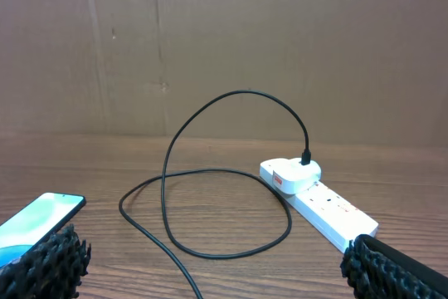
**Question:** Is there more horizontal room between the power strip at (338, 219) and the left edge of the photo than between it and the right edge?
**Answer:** Yes.

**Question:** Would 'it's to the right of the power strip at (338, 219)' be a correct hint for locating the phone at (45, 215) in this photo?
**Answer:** No.

